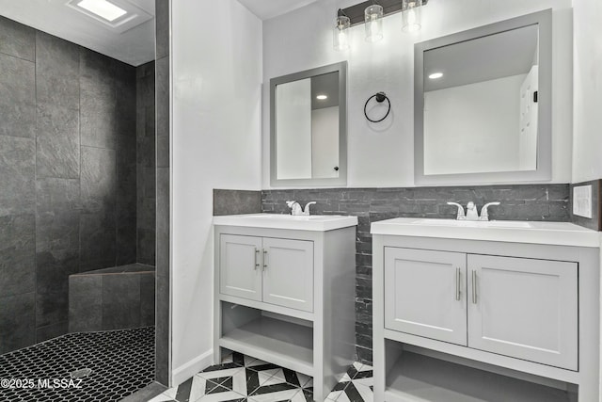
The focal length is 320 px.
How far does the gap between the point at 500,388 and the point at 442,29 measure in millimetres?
2009

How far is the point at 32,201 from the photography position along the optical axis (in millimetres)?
2428

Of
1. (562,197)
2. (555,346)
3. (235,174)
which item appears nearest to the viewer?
(555,346)

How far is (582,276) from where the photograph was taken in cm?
119

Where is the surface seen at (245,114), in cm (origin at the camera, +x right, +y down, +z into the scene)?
(-42, -66, 247)

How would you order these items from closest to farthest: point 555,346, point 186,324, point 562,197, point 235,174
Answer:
point 555,346 < point 562,197 < point 186,324 < point 235,174

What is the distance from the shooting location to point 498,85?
1.81m

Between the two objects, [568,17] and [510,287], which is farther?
[568,17]

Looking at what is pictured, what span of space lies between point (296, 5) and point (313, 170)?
1.26 m

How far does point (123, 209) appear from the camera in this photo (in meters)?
3.15

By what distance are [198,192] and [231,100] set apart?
76 centimetres

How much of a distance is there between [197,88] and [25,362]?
2.13 meters

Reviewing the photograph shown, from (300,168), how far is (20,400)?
2121 millimetres

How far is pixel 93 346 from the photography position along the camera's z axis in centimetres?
237

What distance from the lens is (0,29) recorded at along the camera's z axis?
2262 mm

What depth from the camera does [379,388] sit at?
5.18 ft

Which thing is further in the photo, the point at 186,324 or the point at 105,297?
the point at 105,297

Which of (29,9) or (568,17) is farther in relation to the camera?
(29,9)

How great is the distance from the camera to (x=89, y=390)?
5.89 ft

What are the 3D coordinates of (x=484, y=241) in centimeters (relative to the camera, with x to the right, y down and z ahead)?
(78, 17, 136)

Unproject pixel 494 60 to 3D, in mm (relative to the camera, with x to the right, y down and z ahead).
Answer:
(1095, -794, 1828)

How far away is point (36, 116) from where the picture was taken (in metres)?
2.44

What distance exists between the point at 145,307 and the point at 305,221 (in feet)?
6.08
